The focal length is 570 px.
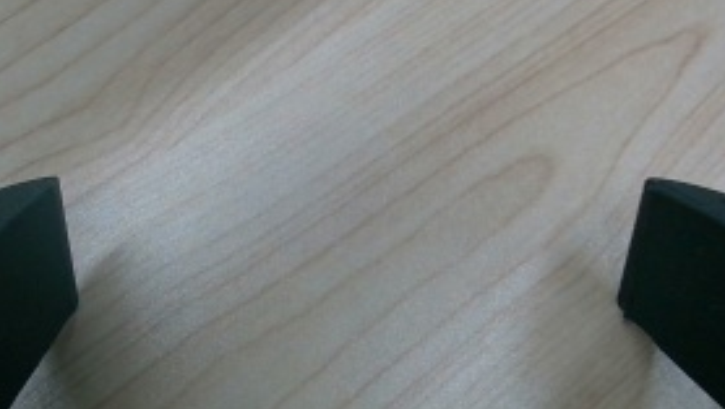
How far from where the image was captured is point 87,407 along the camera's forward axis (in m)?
0.106

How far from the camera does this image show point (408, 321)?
123 millimetres

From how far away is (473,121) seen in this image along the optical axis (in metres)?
0.148

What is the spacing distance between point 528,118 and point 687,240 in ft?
0.236

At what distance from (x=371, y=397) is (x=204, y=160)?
6.7 centimetres

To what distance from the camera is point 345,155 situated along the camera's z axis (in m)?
0.139

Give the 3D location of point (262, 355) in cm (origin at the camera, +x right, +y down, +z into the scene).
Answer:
(-2.1, 3.2, 11.8)

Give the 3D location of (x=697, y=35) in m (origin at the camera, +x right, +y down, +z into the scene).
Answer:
(0.092, -0.047, 0.166)

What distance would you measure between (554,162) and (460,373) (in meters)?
0.058

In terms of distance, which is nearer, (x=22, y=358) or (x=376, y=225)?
(x=22, y=358)

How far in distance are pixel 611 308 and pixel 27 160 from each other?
0.452ft

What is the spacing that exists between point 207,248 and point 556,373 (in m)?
0.079

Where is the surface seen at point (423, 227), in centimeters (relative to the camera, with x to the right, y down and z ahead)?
(1.4, 0.5, 13.3)

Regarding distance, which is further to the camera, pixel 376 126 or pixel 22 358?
pixel 376 126

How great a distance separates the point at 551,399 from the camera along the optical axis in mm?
119

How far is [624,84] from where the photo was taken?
0.514 ft

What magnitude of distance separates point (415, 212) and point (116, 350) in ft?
0.236

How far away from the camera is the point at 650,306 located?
0.302ft

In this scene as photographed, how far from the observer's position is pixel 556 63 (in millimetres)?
158

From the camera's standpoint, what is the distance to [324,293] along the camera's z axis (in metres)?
0.124
